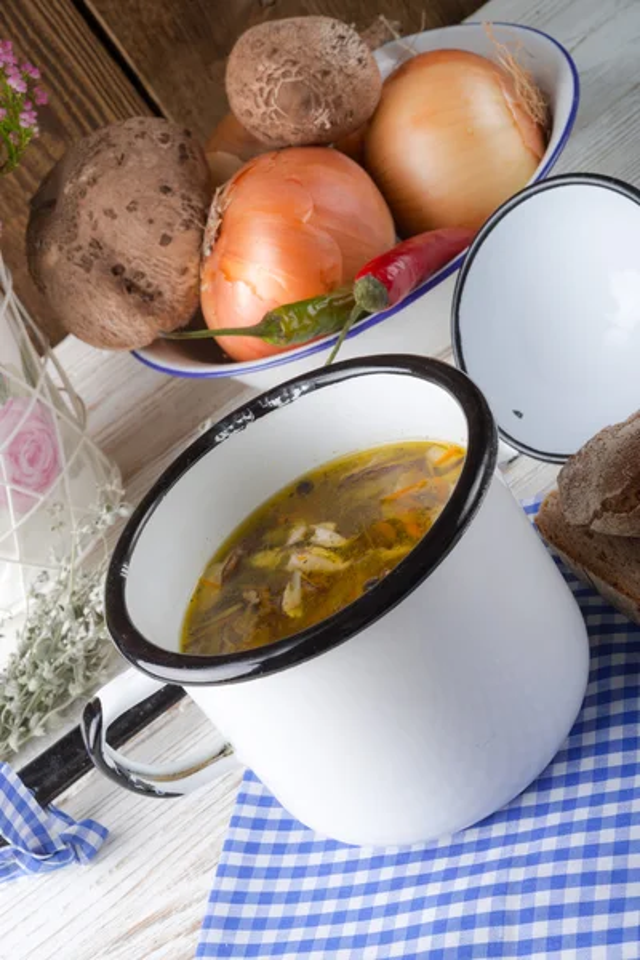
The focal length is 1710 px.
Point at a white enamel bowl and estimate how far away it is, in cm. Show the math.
Pixel: (416, 309)
Edges: (260, 386), (560, 47)
Apparent size = sqrt((560 - 260)^2 + (386 - 47)^2) = 453 px
Real size ≈ 15.4 cm
Distance from the camera = focal length * real size / apparent size = 1710 * 15.4 / 453 = 58.1 cm
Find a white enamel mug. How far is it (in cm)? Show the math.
Pixel: (376, 663)
Edges: (194, 447), (516, 792)
Apparent size = sqrt((516 - 194)^2 + (792 - 447)^2) = 472 px
Real size ≈ 11.1 cm
Distance from the camera = focal length * real size / apparent size = 1710 * 11.1 / 472 = 40.2 cm
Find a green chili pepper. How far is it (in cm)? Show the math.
Pixel: (290, 322)
Edges: (164, 338), (359, 308)
Apparent size = sqrt((359 - 164)^2 + (338 - 308)^2) = 197 px
Real size ≈ 6.3 cm
Distance from the camera = focal length * real size / apparent size = 1710 * 6.3 / 197 = 54.7 cm
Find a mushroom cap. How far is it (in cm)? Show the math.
Pixel: (122, 232)
Edges: (96, 346), (148, 117)
Apparent size = sqrt((148 - 96)^2 + (346 - 117)^2) = 235 px
Real size ≈ 8.1 cm
Distance from the camera = focal length * real size / apparent size = 1710 * 8.1 / 235 = 58.9 cm
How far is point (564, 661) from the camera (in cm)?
41.2
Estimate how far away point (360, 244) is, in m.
0.568
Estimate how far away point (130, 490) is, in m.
0.624
